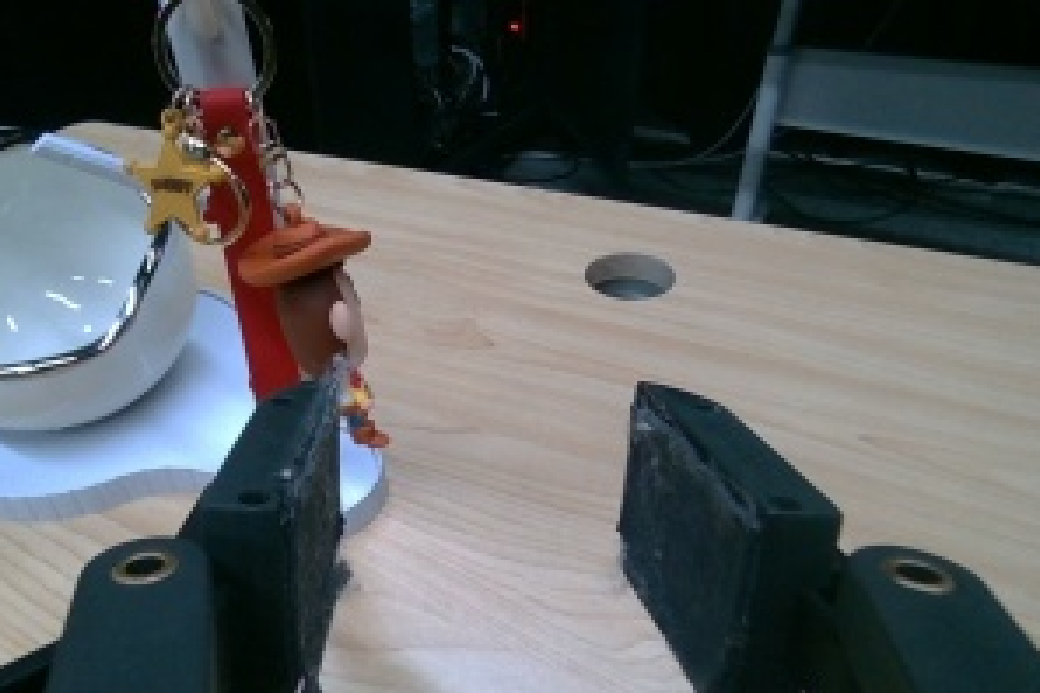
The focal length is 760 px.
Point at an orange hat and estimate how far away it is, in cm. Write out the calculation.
Position in the image: (302, 250)
Edges: (240, 264), (342, 228)
Span in the image = sqrt((342 - 240)^2 + (264 - 228)^2) = 108 px
Actual span ≈ 3.1 cm
Distance from the camera = focal length * actual span / span in the image = 760 * 3.1 / 108 = 21.8 cm
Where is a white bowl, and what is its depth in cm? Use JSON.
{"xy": [29, 299], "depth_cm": 37.4}
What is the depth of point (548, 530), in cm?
30.2
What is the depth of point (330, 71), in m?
1.46
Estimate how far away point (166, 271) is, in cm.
32.1
